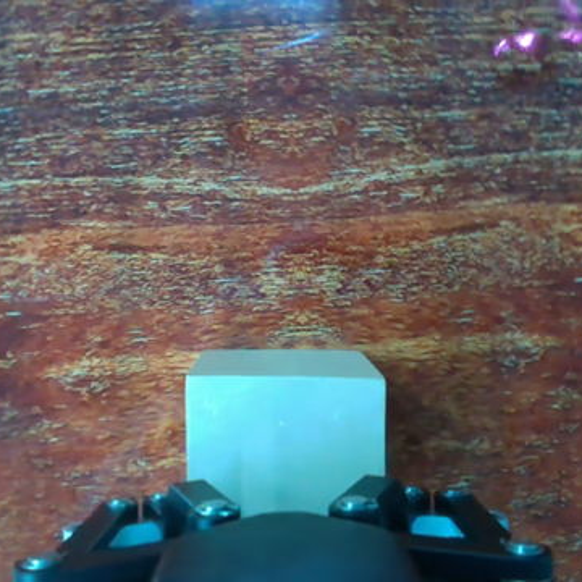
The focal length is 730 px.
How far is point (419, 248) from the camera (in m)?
0.271
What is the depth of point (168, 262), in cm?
26.8
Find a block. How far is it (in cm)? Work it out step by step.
Pixel: (283, 404)
Opposite edges: (186, 433), (383, 433)
Apparent size = 383 − 186 = 197 px
Actual size ≈ 4.8 cm
Depth = focal length × actual size / apparent size = 730 × 4.8 / 197 = 17.8 cm
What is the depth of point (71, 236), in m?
0.266
